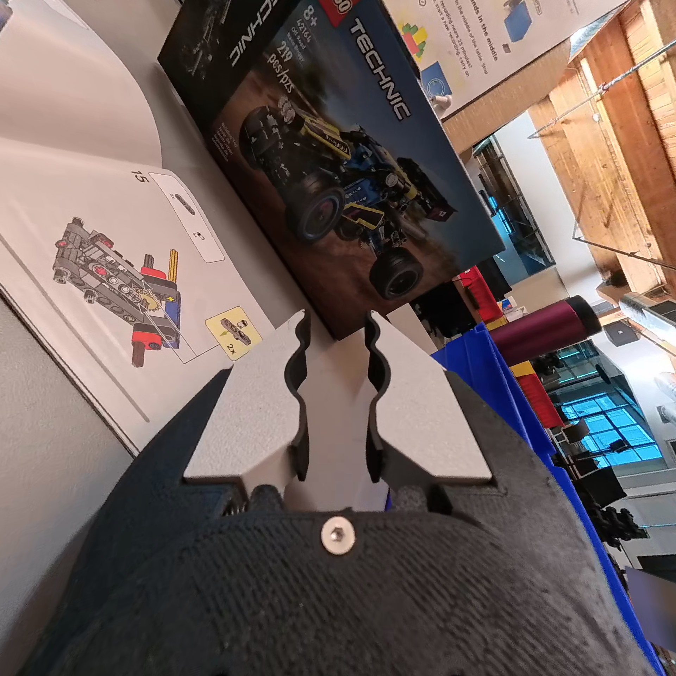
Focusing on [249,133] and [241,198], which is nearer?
[249,133]

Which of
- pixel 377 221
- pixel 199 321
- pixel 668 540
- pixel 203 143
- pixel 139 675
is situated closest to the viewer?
pixel 139 675

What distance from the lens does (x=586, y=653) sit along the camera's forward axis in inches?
1.50

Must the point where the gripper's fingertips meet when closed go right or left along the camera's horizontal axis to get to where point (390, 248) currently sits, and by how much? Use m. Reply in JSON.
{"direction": "right", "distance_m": 0.037}

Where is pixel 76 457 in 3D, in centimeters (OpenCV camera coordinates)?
(-8.1, 3.7, 8.7)

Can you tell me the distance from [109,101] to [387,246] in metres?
0.167

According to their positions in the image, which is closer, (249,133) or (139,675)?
(139,675)

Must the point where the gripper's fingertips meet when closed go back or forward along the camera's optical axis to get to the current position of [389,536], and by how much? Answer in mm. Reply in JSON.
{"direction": "back", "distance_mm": 103}

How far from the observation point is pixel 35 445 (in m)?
0.082

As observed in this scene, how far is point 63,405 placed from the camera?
3.56 inches

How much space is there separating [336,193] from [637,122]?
580.6 centimetres

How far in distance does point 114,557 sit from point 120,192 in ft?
0.502

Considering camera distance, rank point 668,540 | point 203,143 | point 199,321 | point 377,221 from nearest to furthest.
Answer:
1. point 199,321
2. point 377,221
3. point 203,143
4. point 668,540

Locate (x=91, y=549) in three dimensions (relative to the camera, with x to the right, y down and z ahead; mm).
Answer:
(-44, 38, 51)

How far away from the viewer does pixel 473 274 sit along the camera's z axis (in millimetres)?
1526

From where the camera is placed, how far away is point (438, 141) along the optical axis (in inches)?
6.75

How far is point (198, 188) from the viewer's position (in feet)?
0.627

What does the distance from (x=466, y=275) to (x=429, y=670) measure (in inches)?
67.74

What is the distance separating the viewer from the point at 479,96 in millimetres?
275

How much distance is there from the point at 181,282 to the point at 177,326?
0.027 metres

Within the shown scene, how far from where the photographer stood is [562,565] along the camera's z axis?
0.049 metres

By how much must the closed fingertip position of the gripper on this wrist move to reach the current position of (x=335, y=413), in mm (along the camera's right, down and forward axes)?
(-2, 69, 50)

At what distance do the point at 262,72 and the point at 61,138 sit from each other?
0.132 metres

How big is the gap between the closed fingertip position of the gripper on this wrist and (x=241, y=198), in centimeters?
14.5

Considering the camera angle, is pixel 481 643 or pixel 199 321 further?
pixel 199 321

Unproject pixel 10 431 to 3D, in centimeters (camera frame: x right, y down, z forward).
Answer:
(-9.1, 2.6, 7.9)

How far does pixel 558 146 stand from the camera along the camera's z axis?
495.2 centimetres
